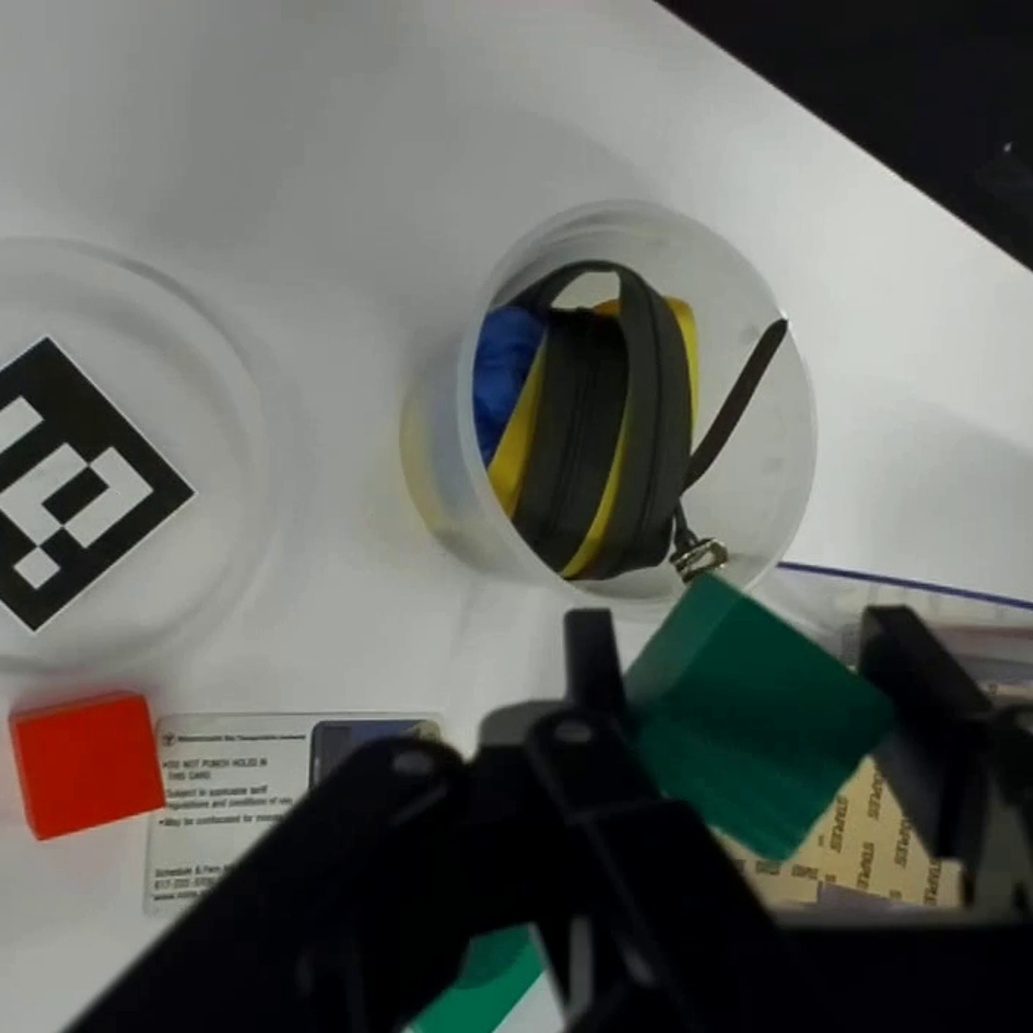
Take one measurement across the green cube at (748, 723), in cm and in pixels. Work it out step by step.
Physical size ≈ 3.4 cm
Edges: (644, 646), (839, 791)
Size in the image = sqrt((839 - 644)^2 + (791 - 646)^2) = 243 px
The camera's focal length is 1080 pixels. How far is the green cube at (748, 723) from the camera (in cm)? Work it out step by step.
Distance from the camera = focal length * physical size / size in the image = 1080 * 3.4 / 243 = 15.1 cm
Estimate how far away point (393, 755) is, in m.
0.12
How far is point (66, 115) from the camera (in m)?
0.29
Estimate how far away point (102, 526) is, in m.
0.29
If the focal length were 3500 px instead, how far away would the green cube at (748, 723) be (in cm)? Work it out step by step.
Distance from the camera = focal length * physical size / size in the image = 3500 * 3.4 / 243 = 49.0 cm
